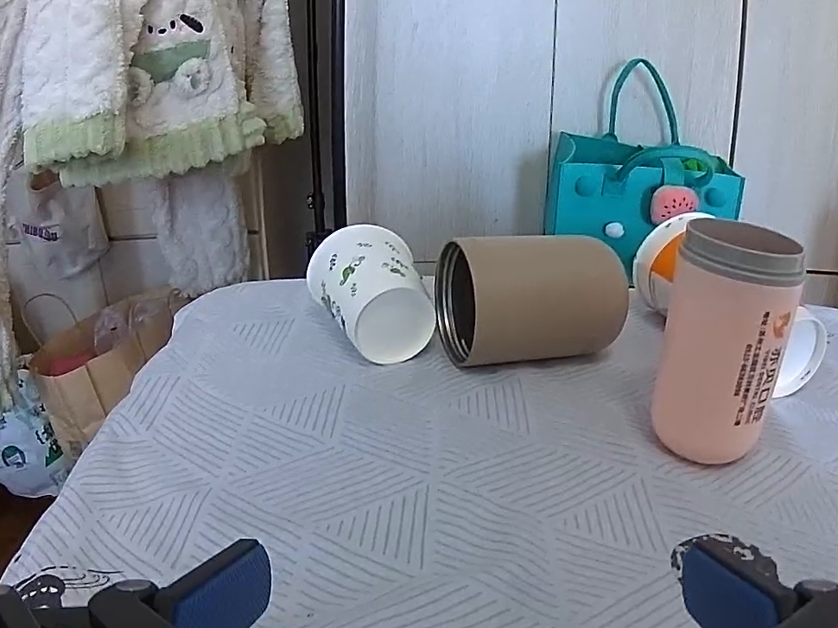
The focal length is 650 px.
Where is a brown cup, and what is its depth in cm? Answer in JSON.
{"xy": [511, 296], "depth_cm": 34.5}
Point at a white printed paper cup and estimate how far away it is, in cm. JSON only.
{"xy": [363, 276], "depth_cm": 36.9}
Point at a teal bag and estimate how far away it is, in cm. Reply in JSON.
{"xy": [602, 183], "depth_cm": 86.1}
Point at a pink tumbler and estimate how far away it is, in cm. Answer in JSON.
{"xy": [737, 281], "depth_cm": 25.1}
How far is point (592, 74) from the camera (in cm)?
95.9
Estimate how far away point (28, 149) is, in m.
0.517
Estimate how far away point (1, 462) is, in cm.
94.8
